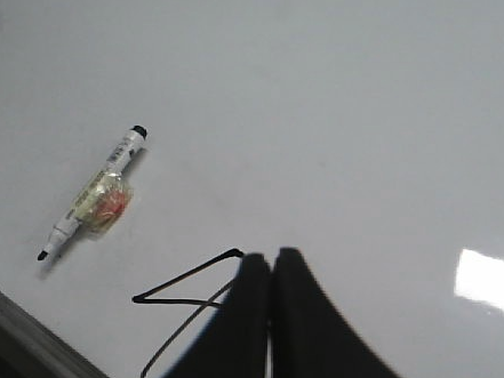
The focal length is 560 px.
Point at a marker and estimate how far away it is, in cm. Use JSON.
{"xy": [63, 230], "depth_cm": 44.0}
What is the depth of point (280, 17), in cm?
55.5
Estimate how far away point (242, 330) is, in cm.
8.2
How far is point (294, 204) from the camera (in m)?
0.417
